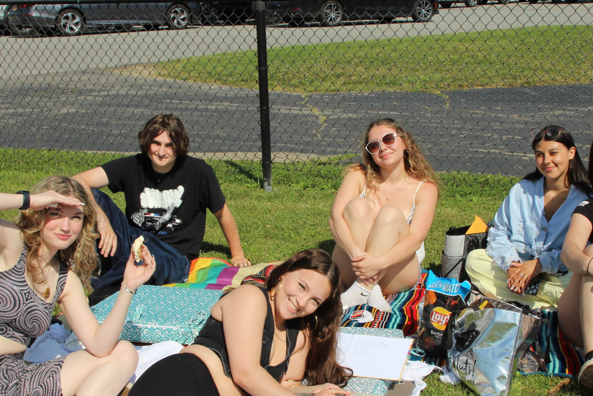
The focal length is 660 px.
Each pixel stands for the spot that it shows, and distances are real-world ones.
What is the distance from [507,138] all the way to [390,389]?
602 centimetres

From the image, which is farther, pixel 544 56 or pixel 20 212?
pixel 544 56

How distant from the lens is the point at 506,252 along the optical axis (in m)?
4.04

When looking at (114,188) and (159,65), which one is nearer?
(114,188)

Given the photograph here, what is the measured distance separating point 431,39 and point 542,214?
10897mm

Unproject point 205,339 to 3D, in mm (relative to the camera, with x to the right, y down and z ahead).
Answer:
(-390, 607, 2807)

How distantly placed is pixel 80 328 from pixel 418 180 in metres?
2.31

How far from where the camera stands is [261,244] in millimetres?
5368

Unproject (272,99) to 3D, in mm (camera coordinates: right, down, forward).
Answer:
(-424, -1745, 11789)

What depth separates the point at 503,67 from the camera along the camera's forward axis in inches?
508

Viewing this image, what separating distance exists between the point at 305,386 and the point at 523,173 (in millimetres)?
4638

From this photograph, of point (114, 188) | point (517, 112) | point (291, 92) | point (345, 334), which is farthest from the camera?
point (291, 92)

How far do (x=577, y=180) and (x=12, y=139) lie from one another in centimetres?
758

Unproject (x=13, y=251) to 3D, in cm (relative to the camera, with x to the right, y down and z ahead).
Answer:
(-121, 23, 285)

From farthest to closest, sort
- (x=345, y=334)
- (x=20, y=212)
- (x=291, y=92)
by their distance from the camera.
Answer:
(x=291, y=92), (x=345, y=334), (x=20, y=212)

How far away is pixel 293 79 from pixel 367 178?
8904 millimetres

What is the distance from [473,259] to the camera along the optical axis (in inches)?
167

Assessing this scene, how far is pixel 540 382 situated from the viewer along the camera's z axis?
3242 mm

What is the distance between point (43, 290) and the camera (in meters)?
2.90

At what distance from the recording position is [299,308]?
2.75 m

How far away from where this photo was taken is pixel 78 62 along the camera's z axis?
49.0ft

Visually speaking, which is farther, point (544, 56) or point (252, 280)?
point (544, 56)

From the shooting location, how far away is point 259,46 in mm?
6153
